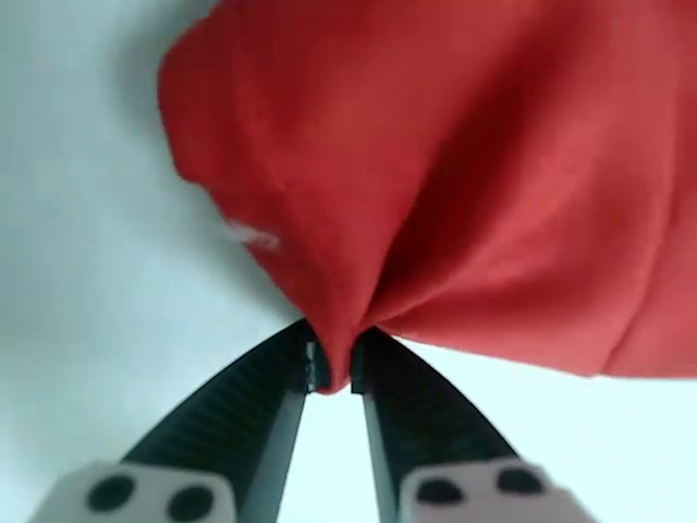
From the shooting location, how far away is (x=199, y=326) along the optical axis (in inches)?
4.83

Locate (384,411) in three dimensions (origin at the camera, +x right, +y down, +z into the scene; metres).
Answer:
(0.005, 0.029, 0.097)

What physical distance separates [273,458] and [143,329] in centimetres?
5.3

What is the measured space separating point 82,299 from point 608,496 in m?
0.15

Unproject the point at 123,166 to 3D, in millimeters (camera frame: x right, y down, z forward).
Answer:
(-48, -20, 101)

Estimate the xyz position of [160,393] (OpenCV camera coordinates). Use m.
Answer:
(-0.054, 0.036, 0.135)

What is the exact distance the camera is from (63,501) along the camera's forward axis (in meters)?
0.07

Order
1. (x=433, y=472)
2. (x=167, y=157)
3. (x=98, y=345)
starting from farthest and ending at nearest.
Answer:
(x=98, y=345) > (x=167, y=157) > (x=433, y=472)

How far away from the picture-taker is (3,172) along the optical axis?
0.10 m

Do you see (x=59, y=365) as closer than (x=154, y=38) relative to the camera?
No

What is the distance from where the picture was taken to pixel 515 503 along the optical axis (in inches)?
2.81

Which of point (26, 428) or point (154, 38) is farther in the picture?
point (26, 428)

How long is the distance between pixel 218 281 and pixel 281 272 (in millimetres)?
16

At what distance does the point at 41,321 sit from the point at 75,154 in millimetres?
50

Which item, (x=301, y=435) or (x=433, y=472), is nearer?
(x=433, y=472)

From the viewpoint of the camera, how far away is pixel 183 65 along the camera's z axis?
91 mm

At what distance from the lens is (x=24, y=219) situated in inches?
4.30

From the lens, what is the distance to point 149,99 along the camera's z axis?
0.09m

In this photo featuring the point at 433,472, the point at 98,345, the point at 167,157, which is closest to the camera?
the point at 433,472

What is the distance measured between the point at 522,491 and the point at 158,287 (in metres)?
0.09

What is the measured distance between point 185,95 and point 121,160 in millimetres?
21

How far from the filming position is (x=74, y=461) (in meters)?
0.15

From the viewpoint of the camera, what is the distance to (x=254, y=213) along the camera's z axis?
104 mm
